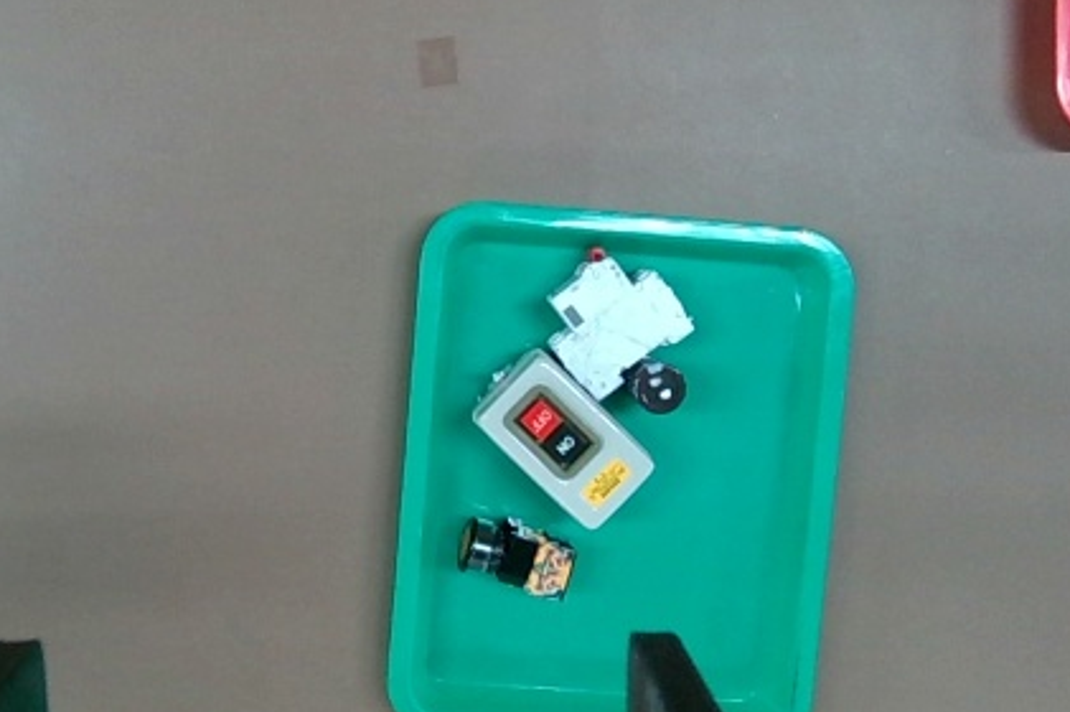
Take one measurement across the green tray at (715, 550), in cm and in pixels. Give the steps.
Real size: about 26.4 cm
Opposite edges: (406, 465), (832, 500)
Size in the image = sqrt((832 - 406)^2 + (500 - 465)^2) = 427 px
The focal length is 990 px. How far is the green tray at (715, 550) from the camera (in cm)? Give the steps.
Distance from the camera = focal length * real size / size in the image = 990 * 26.4 / 427 = 61.2 cm
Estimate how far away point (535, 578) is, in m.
0.60
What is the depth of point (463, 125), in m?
0.61
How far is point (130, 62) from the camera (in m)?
0.61
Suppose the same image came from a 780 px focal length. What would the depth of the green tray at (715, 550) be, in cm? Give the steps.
Distance from the camera = focal length * real size / size in the image = 780 * 26.4 / 427 = 48.2 cm
